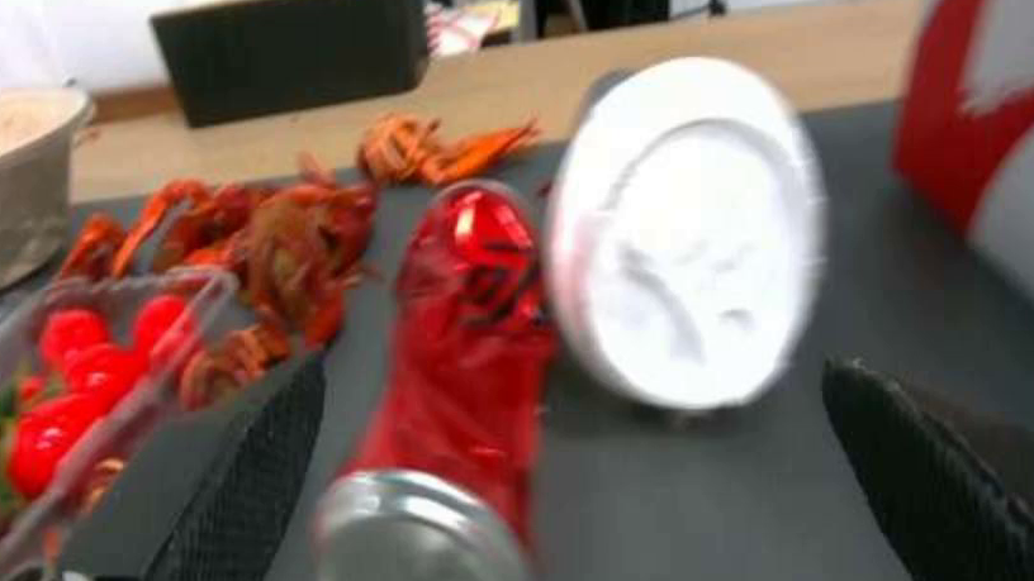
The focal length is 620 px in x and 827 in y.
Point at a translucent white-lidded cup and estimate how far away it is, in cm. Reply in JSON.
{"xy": [684, 228], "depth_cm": 19.2}
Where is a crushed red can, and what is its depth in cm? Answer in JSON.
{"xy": [423, 522], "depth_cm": 13.6}
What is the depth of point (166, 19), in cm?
54.0
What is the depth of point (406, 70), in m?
0.564
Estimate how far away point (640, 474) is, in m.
0.208
